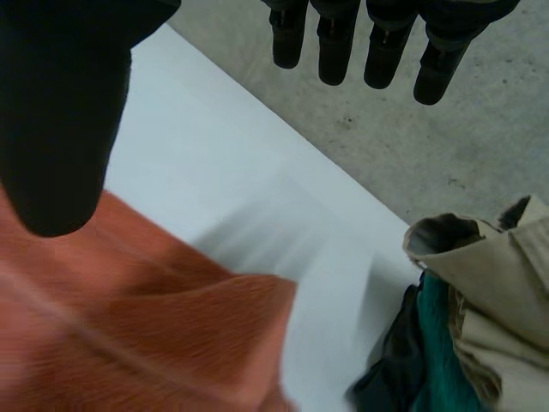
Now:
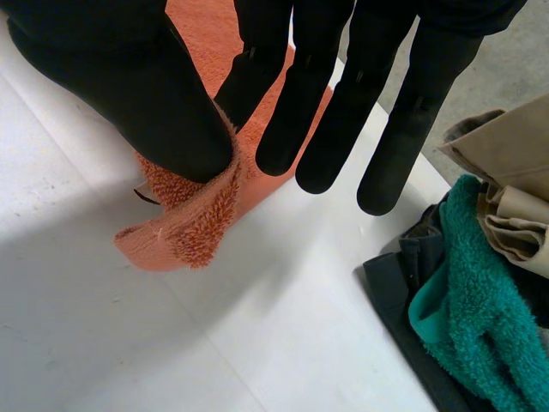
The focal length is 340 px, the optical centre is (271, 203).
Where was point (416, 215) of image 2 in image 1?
[398, 298]
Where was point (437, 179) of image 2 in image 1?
hidden
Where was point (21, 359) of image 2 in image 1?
out of view
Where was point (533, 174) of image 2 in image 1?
[485, 304]
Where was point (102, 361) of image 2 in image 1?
out of view
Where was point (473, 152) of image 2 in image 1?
[433, 271]
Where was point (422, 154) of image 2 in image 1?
[397, 215]
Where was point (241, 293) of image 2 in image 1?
out of view
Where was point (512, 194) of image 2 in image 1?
[471, 320]
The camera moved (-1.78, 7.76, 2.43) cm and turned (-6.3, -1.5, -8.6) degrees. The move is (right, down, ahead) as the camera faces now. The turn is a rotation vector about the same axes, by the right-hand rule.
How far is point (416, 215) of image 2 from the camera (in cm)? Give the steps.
In image 1: (398, 298)
Lens distortion: small
Without the rotation = (398, 298) rotated by (6.3, 1.5, 8.6) degrees = (392, 278)
Parallax in y = 278 - 215 = 63 px
Pixels from centre = 278 - 203 = 75 px
Depth = (focal length * move down - pixels from centre * move ahead) / parallax = (340 * 7.76 - 75 * 2.43) / 63 = (2638.4 - 182.25) / 63 = 2456.15 / 63 = 39.0 cm
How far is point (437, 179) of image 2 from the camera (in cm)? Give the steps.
In image 1: hidden, so can't triangulate
Depth by eye ≈ 54.3 cm
